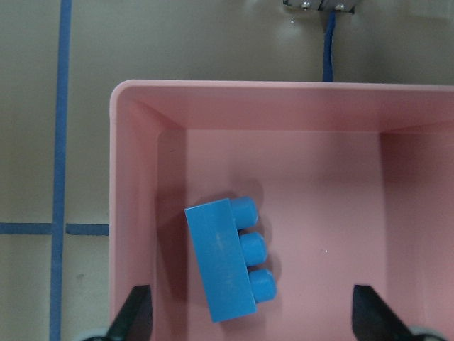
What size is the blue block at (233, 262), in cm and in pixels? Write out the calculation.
Physical span ≈ 9.6 cm
Edges: (218, 200), (246, 314)
Span in the image = √((246 - 218)² + (314 - 200)²) = 117 px
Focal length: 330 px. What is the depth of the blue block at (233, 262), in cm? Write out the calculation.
Distance from the camera = focal length · physical span / span in the image = 330 · 9.6 / 117 = 27.1 cm
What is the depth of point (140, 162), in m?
0.247
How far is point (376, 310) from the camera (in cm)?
11.8
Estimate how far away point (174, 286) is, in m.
0.298
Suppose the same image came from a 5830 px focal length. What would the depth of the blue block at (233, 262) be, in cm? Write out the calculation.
Distance from the camera = focal length · physical span / span in the image = 5830 · 9.6 / 117 = 478.4 cm
